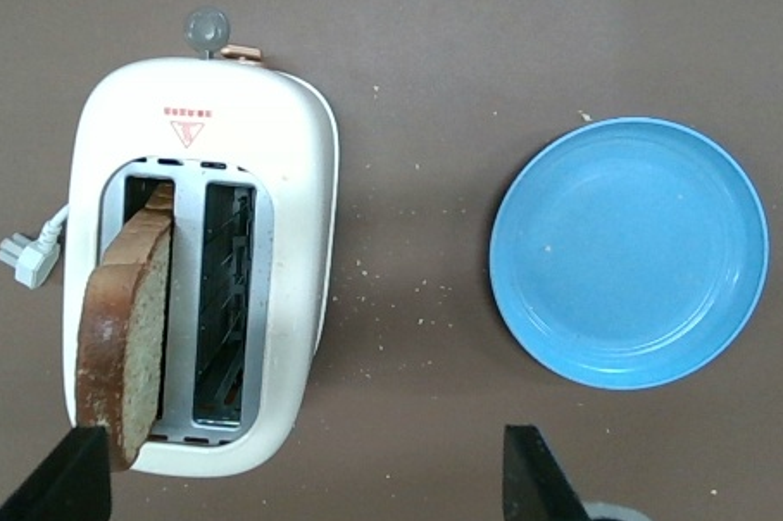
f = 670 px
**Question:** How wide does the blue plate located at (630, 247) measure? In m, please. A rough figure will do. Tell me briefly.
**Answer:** For the blue plate located at (630, 247), the width is 0.20m.

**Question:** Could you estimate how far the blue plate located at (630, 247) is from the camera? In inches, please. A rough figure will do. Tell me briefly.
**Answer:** The blue plate located at (630, 247) appears at a camera distance of 19in.

